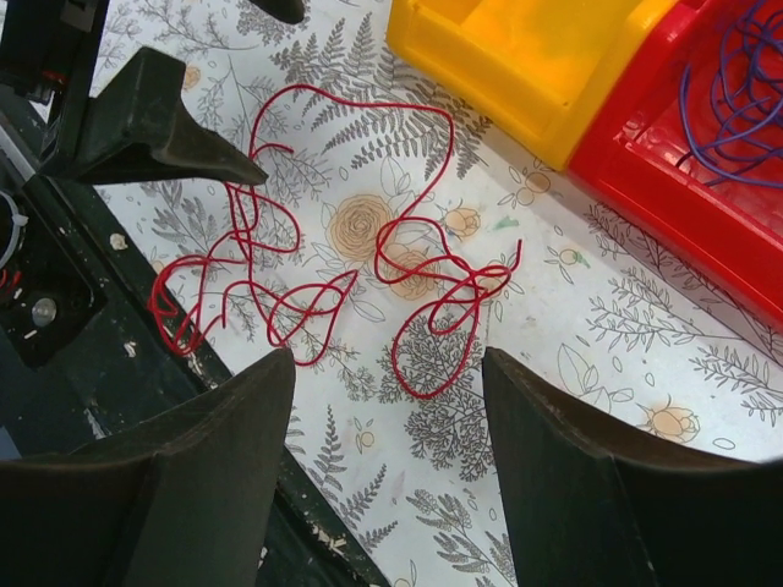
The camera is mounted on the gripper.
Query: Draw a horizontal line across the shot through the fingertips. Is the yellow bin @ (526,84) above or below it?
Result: above
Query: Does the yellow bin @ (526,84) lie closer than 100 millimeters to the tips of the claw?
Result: no
